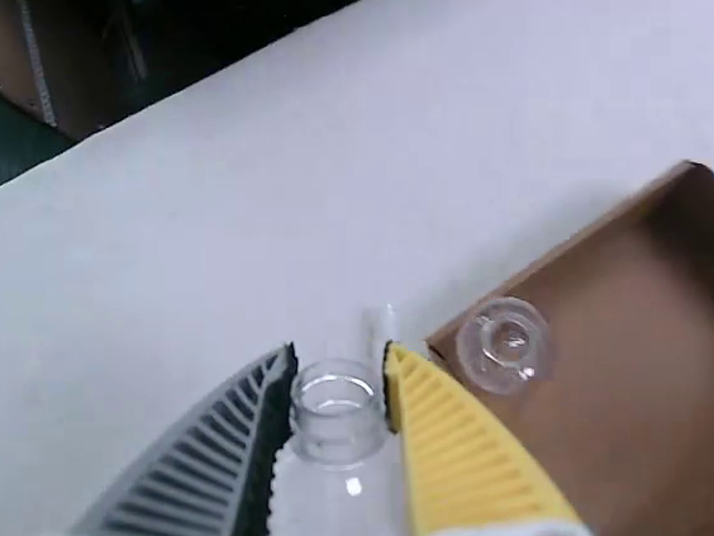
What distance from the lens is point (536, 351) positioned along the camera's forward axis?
0.308 meters

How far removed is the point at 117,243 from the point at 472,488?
360mm

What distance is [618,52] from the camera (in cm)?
34.3

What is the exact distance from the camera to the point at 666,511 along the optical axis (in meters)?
0.284

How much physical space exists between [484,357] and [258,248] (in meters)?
0.159

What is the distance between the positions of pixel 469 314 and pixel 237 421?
0.197 m

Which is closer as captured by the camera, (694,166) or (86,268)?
(694,166)

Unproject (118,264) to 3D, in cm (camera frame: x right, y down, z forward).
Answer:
(-16.4, -0.3, 39.1)

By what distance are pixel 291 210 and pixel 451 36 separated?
0.154m

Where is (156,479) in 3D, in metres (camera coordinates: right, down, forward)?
(-0.031, 0.032, 0.088)

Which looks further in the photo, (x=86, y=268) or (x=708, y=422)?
(x=86, y=268)

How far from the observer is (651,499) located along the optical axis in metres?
0.287

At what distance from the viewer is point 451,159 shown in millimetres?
353

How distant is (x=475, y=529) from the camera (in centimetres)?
8.2

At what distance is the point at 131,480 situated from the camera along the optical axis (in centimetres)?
8.7

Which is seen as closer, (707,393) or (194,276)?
(707,393)

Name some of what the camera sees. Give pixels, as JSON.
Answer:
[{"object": "clear open-mouthed bottle", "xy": [332, 401]}]

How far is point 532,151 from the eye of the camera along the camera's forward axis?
34.2 cm
